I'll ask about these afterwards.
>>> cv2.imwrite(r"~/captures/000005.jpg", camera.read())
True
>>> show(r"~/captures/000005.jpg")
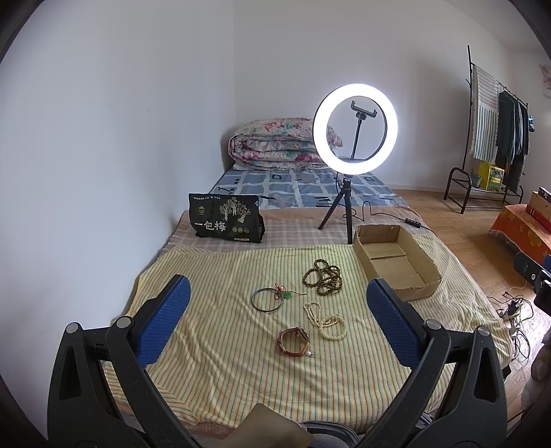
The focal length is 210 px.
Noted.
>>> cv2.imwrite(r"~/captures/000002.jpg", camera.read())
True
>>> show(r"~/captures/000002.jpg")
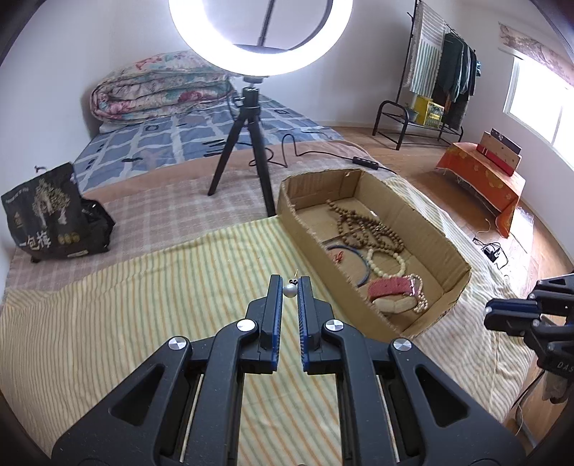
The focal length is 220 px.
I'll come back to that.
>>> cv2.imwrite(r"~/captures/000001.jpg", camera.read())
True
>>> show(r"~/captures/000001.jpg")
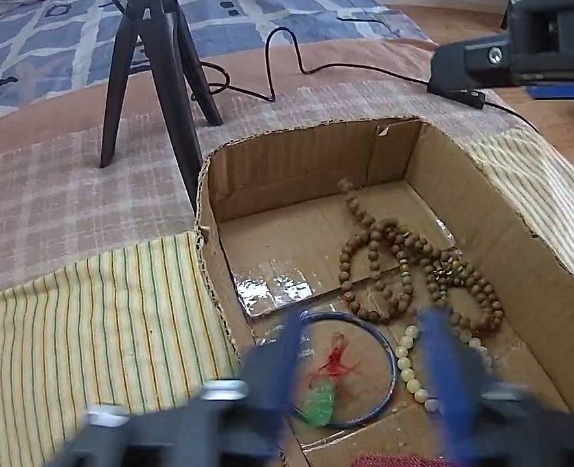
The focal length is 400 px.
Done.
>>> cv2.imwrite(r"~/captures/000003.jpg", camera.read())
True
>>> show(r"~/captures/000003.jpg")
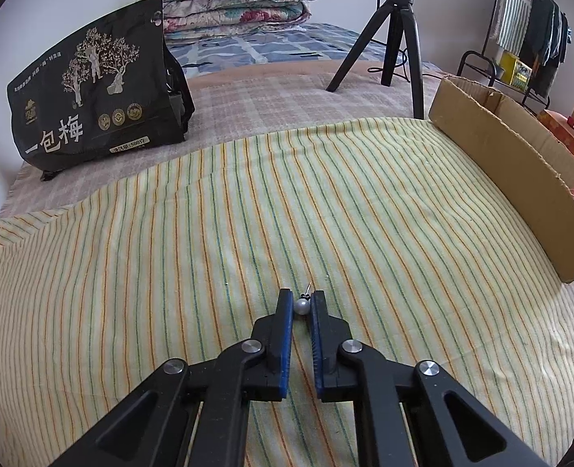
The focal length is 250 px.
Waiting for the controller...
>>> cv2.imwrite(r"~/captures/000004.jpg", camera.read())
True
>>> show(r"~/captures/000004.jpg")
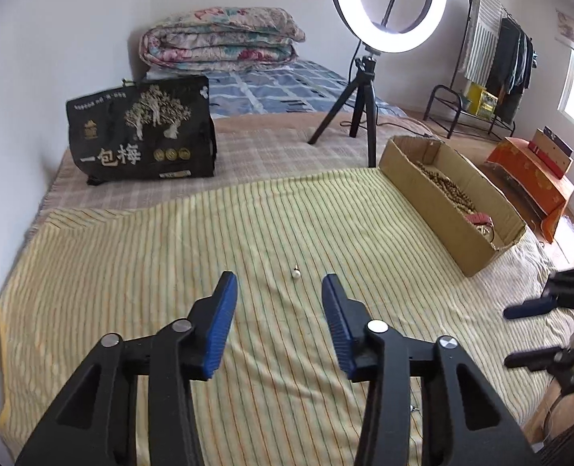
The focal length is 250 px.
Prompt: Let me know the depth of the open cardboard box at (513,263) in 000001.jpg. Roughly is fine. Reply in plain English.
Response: From the lens, the open cardboard box at (513,263) in 000001.jpg is about 22 cm away.

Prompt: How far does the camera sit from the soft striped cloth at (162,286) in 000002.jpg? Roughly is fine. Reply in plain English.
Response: By my estimate, the soft striped cloth at (162,286) in 000002.jpg is 23 cm from the camera.

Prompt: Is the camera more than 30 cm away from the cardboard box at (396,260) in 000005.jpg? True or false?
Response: True

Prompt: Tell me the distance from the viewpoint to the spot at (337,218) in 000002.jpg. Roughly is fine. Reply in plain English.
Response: Measured from the camera, the spot at (337,218) in 000002.jpg is 35 cm away.

